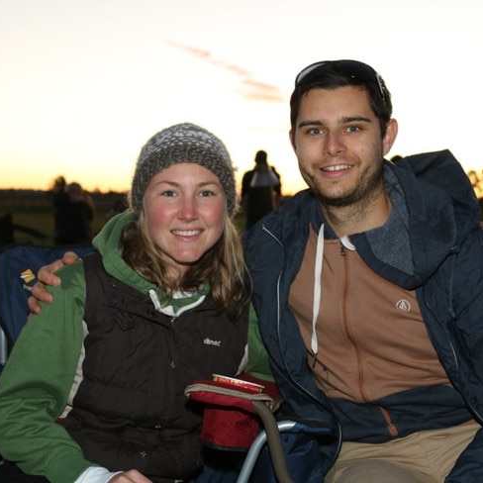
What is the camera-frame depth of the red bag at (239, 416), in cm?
212.1
